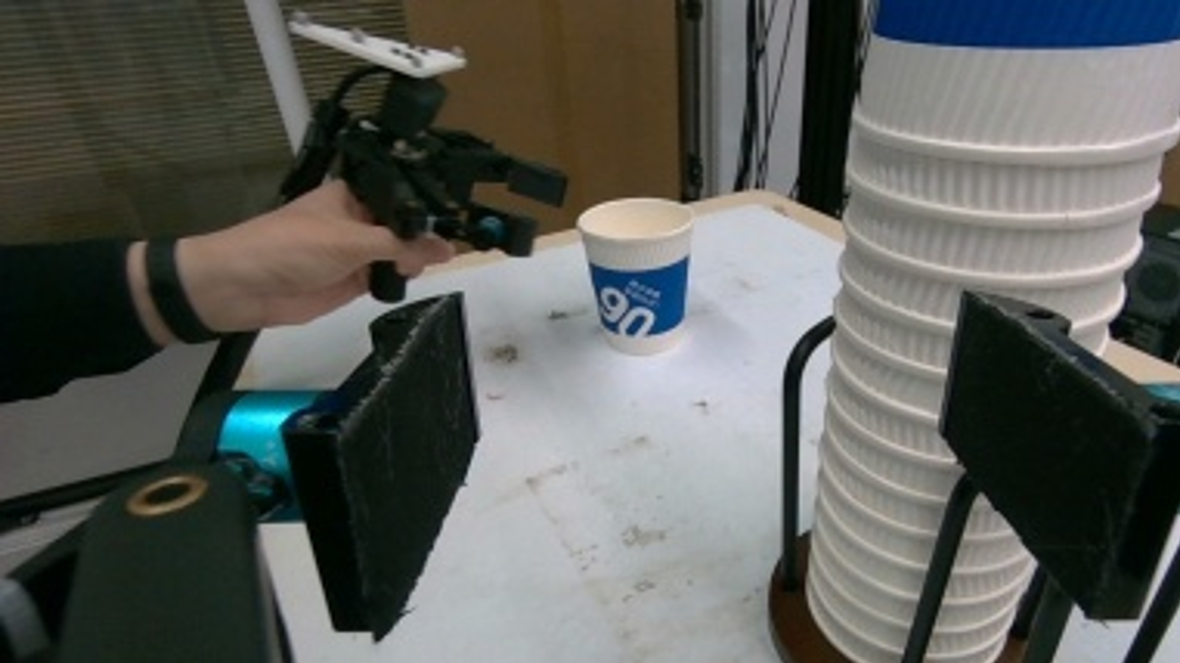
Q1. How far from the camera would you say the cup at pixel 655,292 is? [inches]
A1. 17.7

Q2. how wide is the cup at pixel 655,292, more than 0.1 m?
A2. no

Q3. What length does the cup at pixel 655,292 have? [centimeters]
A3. 11.1

